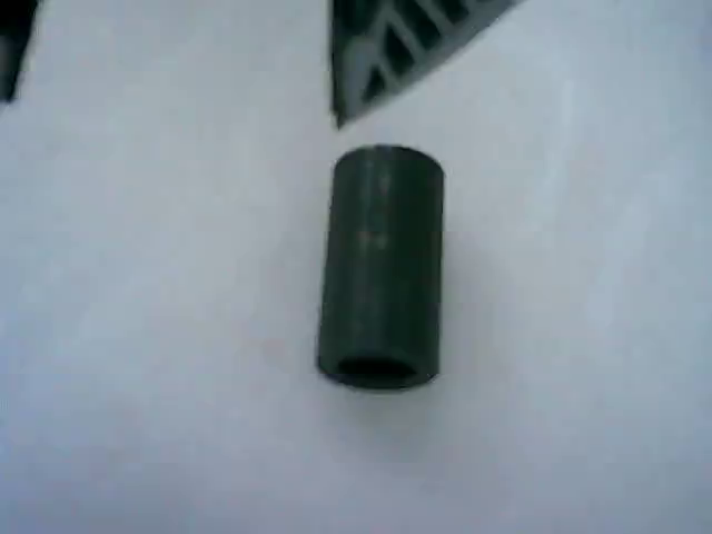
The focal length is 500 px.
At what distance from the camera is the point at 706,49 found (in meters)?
0.160

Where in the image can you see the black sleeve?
[381,268]
